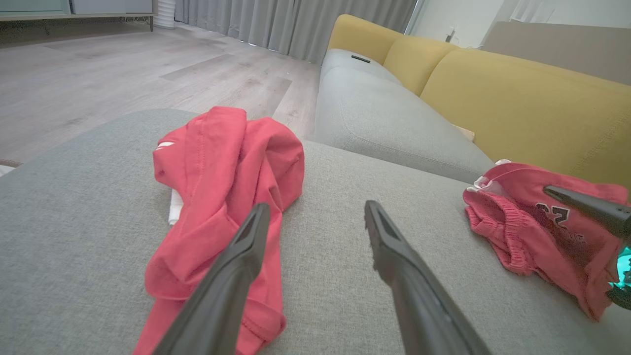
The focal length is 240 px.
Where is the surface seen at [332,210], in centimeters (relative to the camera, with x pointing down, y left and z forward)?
(2.4, -1.8, 27.2)

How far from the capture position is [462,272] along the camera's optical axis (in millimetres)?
250

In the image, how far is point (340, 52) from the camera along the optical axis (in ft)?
6.981

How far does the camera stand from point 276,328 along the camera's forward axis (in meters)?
0.148

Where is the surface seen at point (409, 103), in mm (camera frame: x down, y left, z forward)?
(-357, -392, 1005)

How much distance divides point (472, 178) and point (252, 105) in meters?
1.250

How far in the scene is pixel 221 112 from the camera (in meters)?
0.216

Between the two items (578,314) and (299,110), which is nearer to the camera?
(578,314)

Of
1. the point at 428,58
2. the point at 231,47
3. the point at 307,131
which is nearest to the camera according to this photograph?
the point at 307,131

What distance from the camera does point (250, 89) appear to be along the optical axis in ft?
5.540

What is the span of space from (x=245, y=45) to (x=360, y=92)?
2769mm

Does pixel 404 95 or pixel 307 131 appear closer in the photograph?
pixel 404 95

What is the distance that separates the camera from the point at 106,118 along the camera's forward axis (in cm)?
93.6

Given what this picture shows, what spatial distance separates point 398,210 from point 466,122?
977 mm

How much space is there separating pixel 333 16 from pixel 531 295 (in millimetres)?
3692

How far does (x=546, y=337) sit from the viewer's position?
21.5cm

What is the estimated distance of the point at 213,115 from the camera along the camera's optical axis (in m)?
0.215

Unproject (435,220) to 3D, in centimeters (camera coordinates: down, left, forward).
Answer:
(4.1, -15.4, 31.1)

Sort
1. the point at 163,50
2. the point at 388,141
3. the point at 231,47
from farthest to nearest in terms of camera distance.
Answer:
1. the point at 231,47
2. the point at 163,50
3. the point at 388,141

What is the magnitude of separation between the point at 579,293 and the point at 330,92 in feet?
3.220

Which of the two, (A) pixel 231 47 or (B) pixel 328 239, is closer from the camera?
(B) pixel 328 239

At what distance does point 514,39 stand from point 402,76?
2.412 ft

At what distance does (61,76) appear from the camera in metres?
1.097
